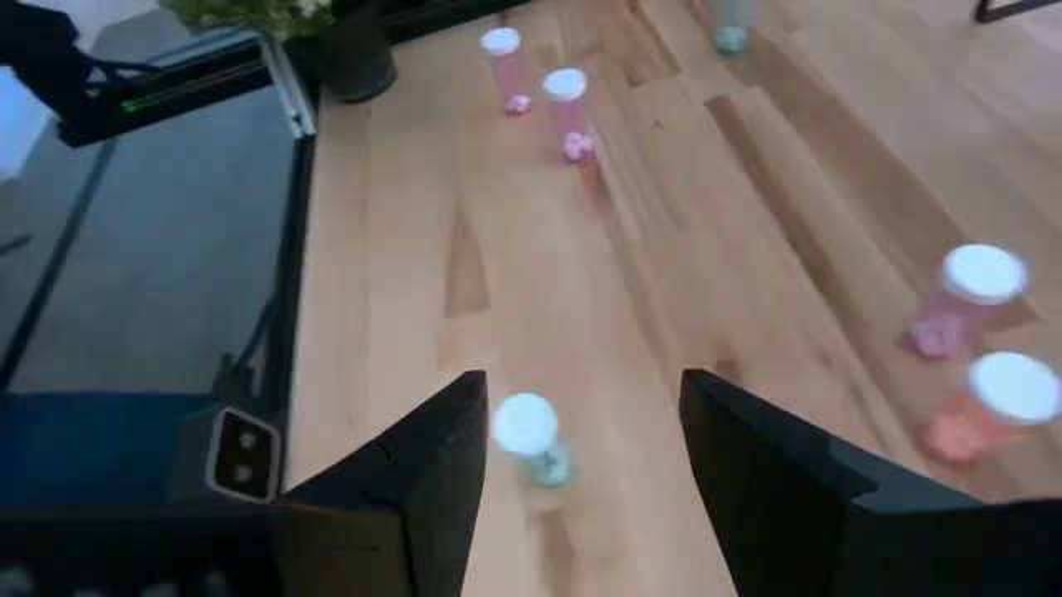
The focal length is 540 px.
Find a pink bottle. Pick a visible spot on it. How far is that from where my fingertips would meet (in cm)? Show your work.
Where the fingertips would meet: at (594, 389), depth ≈ 10.9 cm
Pink bottle: at (983, 272), depth ≈ 21.8 cm
Forward = object depth − fingertip depth = 21.8 − 10.9 = 10.9 cm
Right of the fingertips ≈ 17.0 cm
Down from the fingertips ≈ -2.9 cm
Straight-line distance = √(forward² + right² + down²) = √(10.9² + 17.0² + (-2.9)²) = 20.4 cm
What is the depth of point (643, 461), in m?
0.266
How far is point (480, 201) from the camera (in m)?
0.394
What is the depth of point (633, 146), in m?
0.393
